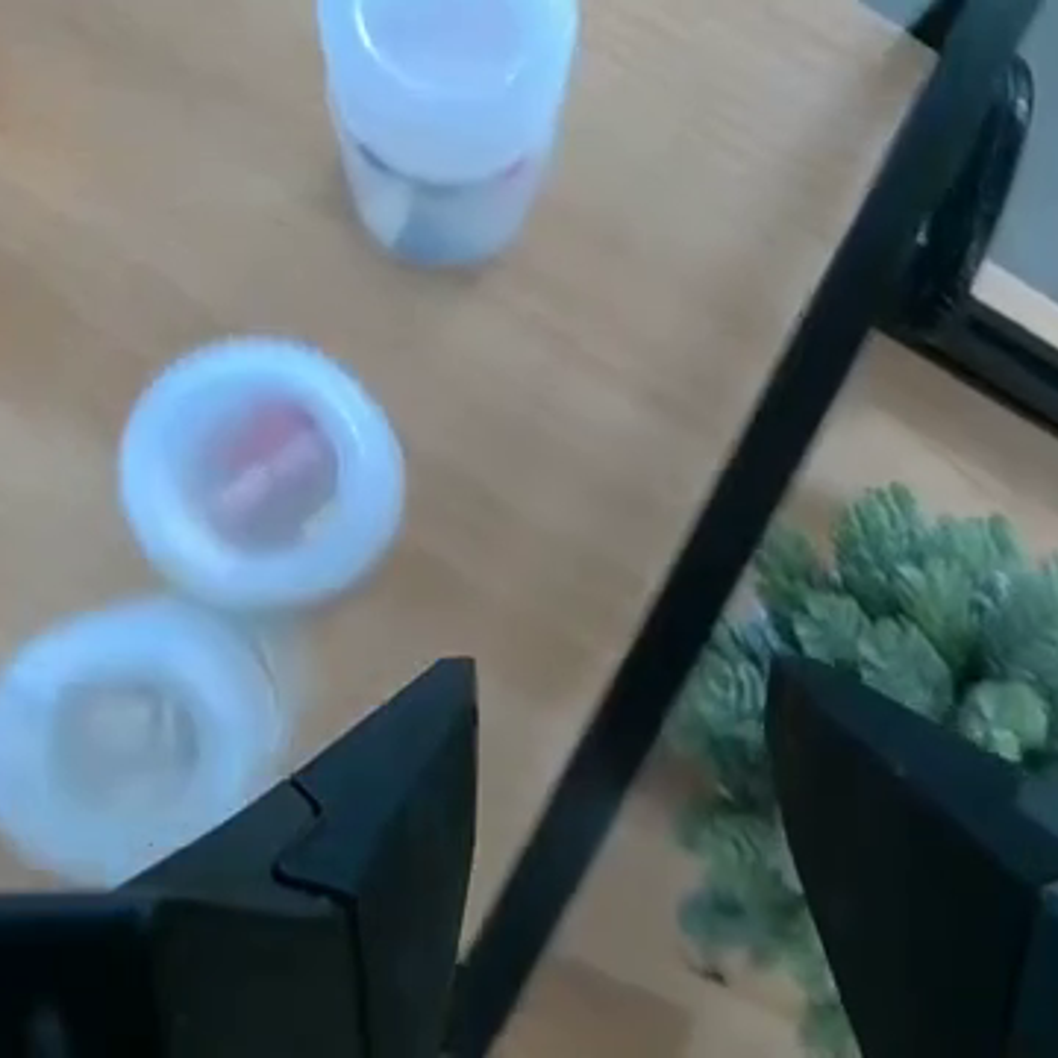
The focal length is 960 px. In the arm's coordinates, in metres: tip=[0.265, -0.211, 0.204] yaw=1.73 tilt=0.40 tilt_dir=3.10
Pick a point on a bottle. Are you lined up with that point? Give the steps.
Bottle: at (448, 69)
Spot straight below the gripper: (574, 644)
Error right in the image ~ -0.023 m
Error up in the image ~ 0.076 m
Image right, in the arm's axes = (cos(yaw), sin(yaw)) = (cos(1.73), sin(1.73)) = (-0.159, 0.987)
Image up, in the arm's axes = (-sin(yaw), cos(yaw)) = (-0.987, -0.159)
Move = error right * image right + error up * image up = -0.023 * (-0.159, 0.987) + 0.076 * (-0.987, -0.159) = (-0.071, -0.035) m
New position = tip + move = (0.265, -0.211) + (-0.071, -0.035) = (0.194, -0.246) m
Length of the move = sqrt((-0.071)**2 + (-0.035)**2) = 0.079 m
Lined up (within 0.02 m)? 0.079 >= 0.02, so no
